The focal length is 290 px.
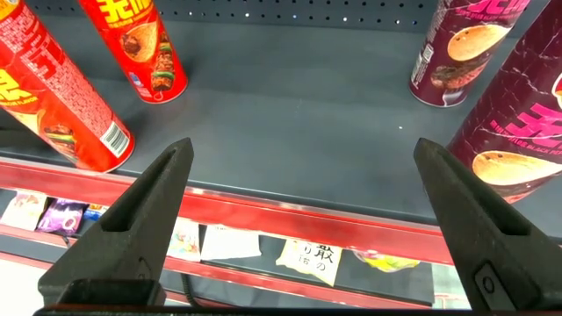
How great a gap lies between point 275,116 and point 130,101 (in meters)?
0.19

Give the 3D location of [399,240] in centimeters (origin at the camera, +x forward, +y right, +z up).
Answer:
(26.6, 11.0, -7.5)

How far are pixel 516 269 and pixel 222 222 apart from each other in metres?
0.27

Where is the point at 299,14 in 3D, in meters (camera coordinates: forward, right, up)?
(0.427, 0.031, 0.214)

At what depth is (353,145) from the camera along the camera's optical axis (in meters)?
0.31

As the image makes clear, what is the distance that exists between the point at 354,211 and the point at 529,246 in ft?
0.65

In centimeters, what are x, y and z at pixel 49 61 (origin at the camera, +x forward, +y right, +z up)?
(20.8, -16.4, 7.1)

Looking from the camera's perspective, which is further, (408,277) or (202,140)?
(408,277)

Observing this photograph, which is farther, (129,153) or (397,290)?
(397,290)

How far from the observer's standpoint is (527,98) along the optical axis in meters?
0.15

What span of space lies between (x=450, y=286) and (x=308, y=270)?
29.6cm

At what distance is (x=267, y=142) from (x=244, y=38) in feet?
0.67

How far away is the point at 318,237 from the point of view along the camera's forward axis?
286mm

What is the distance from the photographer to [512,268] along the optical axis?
0.07 m

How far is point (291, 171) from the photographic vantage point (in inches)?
11.57

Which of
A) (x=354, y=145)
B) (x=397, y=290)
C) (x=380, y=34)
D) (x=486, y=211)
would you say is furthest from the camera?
(x=397, y=290)

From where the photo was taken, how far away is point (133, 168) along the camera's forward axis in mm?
311

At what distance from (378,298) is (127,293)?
63.7cm

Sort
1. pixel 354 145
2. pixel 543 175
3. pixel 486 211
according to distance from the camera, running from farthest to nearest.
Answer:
pixel 354 145 → pixel 543 175 → pixel 486 211

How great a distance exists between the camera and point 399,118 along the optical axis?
323 mm

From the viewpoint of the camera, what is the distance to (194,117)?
1.144 feet

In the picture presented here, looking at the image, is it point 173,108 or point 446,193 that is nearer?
point 446,193

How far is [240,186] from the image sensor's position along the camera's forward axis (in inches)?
11.37
